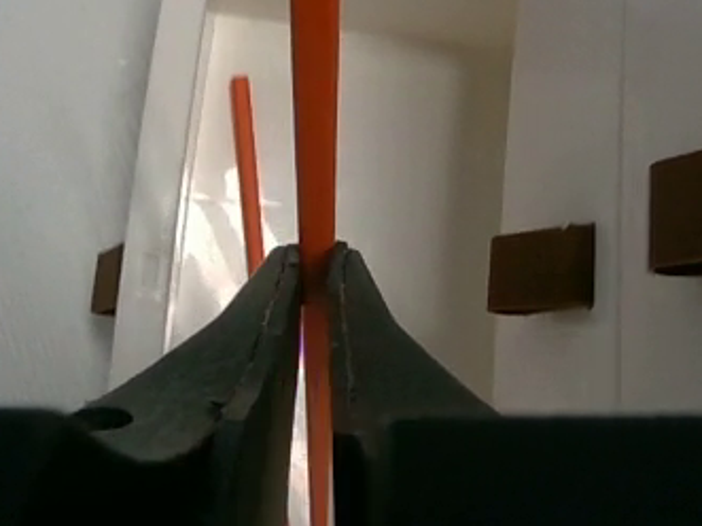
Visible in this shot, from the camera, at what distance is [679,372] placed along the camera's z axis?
0.509 feet

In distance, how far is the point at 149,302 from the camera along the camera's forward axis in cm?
23.8

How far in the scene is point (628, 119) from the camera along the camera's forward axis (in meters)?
0.18

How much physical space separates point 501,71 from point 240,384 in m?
0.28

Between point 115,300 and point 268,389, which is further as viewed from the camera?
point 115,300

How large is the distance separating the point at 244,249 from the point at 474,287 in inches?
3.55

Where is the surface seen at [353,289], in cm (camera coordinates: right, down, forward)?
(0.0, 0.4, 12.2)

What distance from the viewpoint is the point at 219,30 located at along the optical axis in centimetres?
33.0

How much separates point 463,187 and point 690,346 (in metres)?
0.19

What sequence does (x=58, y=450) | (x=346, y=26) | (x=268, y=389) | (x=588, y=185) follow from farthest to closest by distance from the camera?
(x=346, y=26) → (x=588, y=185) → (x=268, y=389) → (x=58, y=450)

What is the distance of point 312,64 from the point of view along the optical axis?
0.376 feet

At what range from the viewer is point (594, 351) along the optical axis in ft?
0.62

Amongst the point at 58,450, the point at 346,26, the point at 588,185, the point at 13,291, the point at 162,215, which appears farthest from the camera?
the point at 346,26

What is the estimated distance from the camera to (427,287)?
1.065 ft

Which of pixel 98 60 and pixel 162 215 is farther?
pixel 98 60

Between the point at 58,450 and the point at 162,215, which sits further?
the point at 162,215

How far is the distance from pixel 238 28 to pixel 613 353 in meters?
0.21

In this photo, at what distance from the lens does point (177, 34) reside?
0.826 ft

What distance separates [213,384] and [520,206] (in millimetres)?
172

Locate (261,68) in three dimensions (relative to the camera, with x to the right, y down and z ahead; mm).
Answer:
(-36, -78, 330)

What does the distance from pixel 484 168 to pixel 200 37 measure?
0.13 metres

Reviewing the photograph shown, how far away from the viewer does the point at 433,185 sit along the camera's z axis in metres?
0.33

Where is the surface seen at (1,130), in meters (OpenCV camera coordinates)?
(-0.132, -0.050, 0.310)
